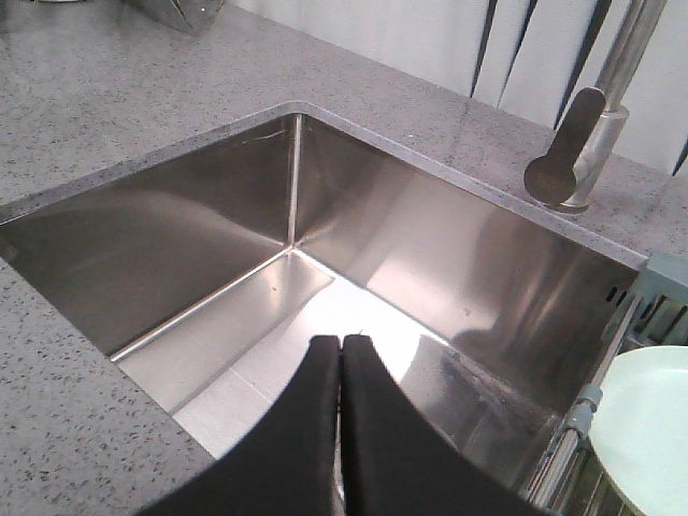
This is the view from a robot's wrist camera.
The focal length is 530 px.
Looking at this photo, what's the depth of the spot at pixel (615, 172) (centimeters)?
54.7
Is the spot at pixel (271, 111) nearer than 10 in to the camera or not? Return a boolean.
false
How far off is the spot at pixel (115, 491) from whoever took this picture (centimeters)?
23.7
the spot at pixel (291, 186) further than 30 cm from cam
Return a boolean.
true
